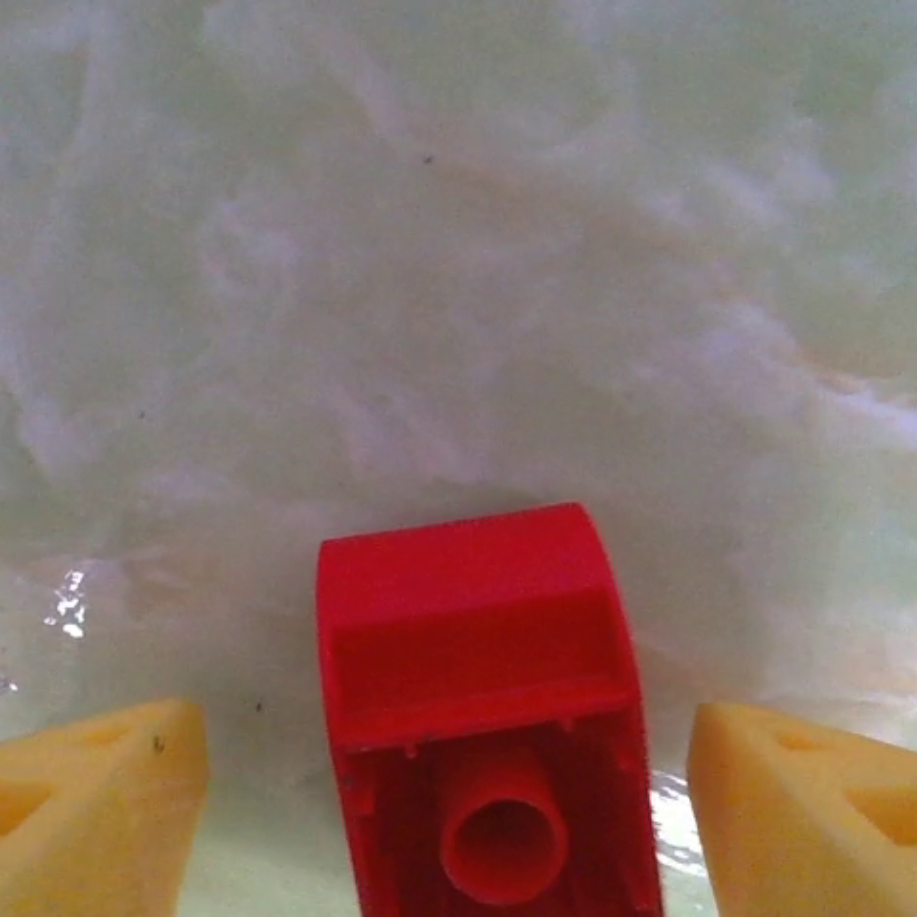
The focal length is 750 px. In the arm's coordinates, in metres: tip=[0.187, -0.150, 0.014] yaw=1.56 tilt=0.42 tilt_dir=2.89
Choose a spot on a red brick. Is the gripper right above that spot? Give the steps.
Red brick: pixel (476, 690)
Where the gripper would land: (446, 692)
Gap right in the image: about 0.002 m
Gap up in the image: about 0.008 m
Image right, in the arm's axes = (cos(yaw), sin(yaw)) = (cos(1.56), sin(1.56)) = (0.011, 1.000)
Image up, in the arm's axes = (-sin(yaw), cos(yaw)) = (-1.000, 0.011)
Move = gap right * image right + gap up * image up = 0.002 * (0.011, 1.000) + 0.008 * (-1.000, 0.011) = (-0.008, 0.002) m
New position = tip + move = (0.187, -0.150) + (-0.008, 0.002) = (0.179, -0.148) m
Distance to move = sqrt((-0.008)^2 + 0.002^2) = 0.008 m
Lined up (within 0.02 m)? 0.008 < 0.02, so yes
